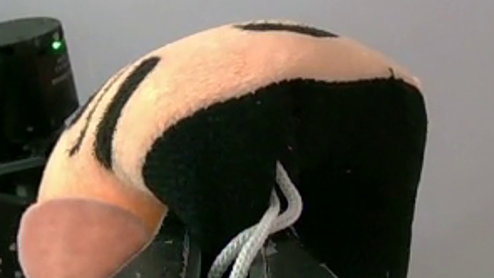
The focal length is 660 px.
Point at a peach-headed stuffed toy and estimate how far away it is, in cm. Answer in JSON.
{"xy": [252, 129], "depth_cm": 11.7}
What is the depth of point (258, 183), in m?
0.118
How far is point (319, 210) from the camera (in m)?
0.131
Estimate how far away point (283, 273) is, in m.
0.094
